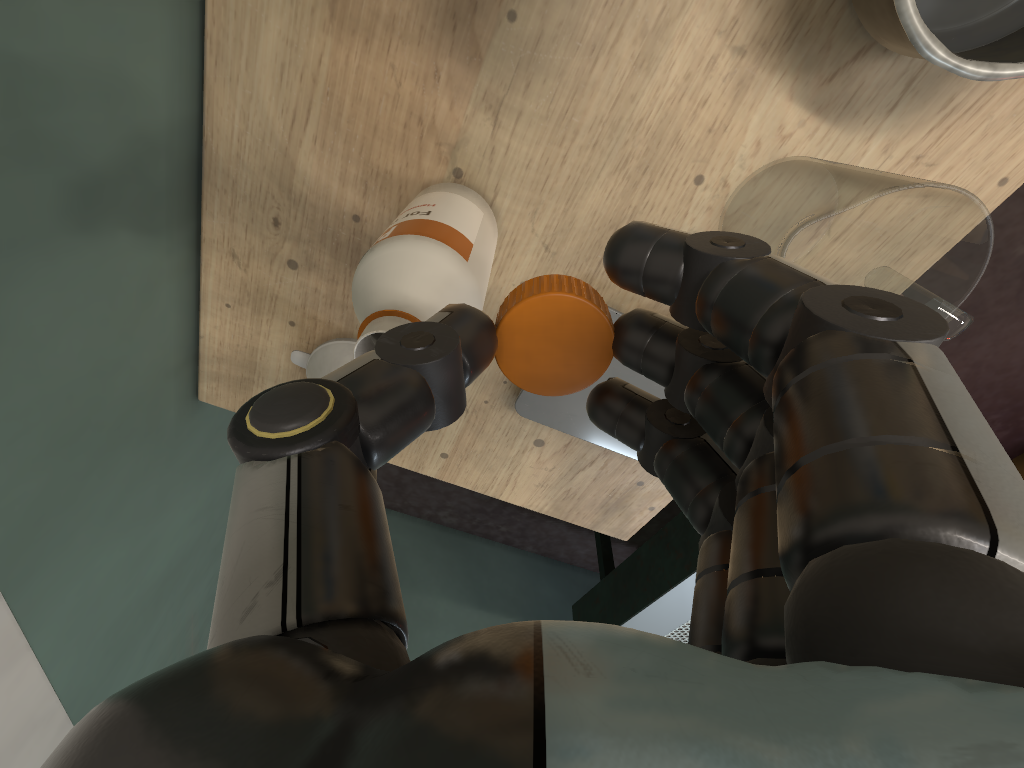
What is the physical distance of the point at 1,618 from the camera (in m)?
0.366

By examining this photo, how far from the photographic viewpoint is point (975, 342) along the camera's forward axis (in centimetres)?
145.1

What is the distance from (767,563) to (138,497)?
0.659 metres

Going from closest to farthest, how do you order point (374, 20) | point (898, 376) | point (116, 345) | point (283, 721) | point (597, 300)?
point (283, 721) < point (898, 376) < point (597, 300) < point (374, 20) < point (116, 345)

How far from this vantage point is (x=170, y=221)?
0.379 metres

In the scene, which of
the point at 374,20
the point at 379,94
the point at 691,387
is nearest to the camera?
the point at 691,387

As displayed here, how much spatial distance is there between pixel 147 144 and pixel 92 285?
11.3 centimetres

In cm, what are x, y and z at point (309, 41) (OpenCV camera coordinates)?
(-15.4, -26.0, 32.9)

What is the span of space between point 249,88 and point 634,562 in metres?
1.262

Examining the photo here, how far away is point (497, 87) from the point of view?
34.1 cm

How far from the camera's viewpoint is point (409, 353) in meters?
0.125

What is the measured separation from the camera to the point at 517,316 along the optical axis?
0.148 m

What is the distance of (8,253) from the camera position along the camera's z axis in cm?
25.3

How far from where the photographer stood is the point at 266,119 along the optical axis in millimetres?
361

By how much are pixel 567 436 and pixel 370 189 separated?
35.9 centimetres

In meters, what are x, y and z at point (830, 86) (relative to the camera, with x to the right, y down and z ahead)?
(0.244, -0.228, 0.331)

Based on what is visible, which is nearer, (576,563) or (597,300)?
(597,300)

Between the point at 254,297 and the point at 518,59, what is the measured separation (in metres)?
0.346

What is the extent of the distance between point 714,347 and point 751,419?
29 mm

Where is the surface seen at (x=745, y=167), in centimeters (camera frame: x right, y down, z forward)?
(19.8, -18.4, 36.7)

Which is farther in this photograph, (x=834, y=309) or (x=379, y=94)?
(x=379, y=94)

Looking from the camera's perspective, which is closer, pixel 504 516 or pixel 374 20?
pixel 374 20

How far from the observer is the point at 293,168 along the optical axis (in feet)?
1.256
